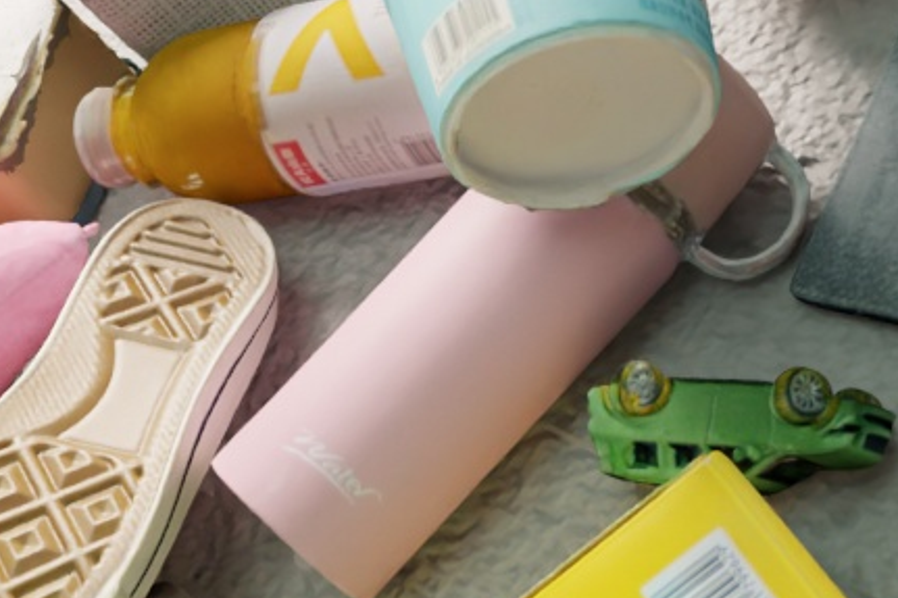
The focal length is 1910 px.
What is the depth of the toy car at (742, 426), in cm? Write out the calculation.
Endpoints: (589, 422), (893, 436)
Actual size ≈ 8.8 cm
Size in pixels = √((893 - 589)² + (436 - 422)²) = 304 px
Depth = focal length · actual size / size in pixels = 1910 · 8.8 / 304 = 55.3 cm
